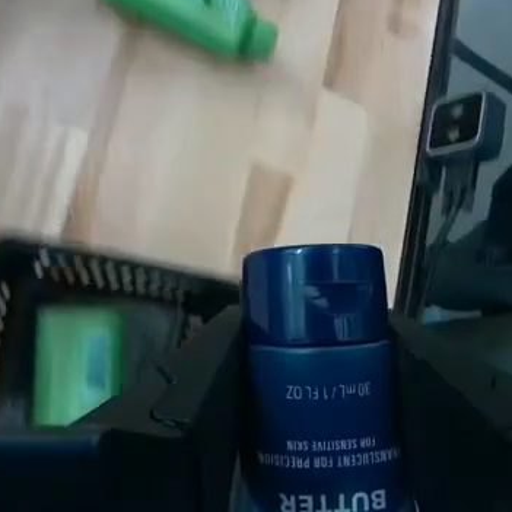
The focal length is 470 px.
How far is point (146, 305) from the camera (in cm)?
25.1
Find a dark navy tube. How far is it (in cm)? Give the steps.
Position in the image: (323, 463)
Opposite edges: (253, 385), (393, 375)
Apparent size = √((393 − 253)² + (385 − 375)²) = 140 px
Physical size ≈ 2.5 cm
Depth = focal length × physical size ÷ apparent size = 470 × 2.5 ÷ 140 = 8.4 cm
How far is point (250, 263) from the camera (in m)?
0.09
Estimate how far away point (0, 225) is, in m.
0.23
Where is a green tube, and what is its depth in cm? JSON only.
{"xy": [206, 13], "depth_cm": 26.9}
